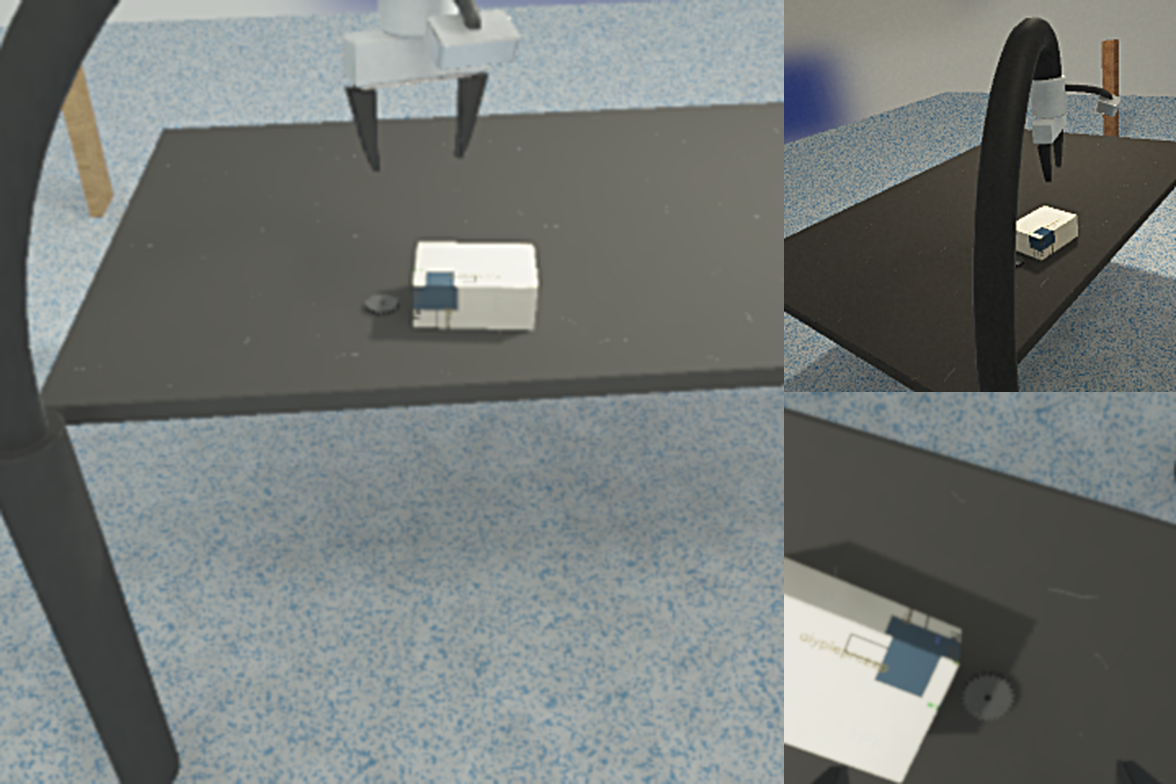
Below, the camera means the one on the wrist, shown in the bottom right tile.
In this image, which is closer: the gear at (990,689) or the box at (833,669)? Answer in JSON. Answer: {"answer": "box"}
In this picture, how far from the camera is pixel (924,685) in cm? Round it. Answer in JSON. Answer: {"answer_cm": 33}
Depth to pixel (1158,481), please. Give it in cm. Round it. Answer in JSON. Answer: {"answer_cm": 99}
Not the pixel distance, the real one: how far is the box at (833,669) from the gear at (990,689) in cm? Round it. Answer in JSON. Answer: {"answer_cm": 13}
If I'm looking through this camera, how far away is pixel (1057,600) in cm? Round it. Answer in JSON. Answer: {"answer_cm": 38}
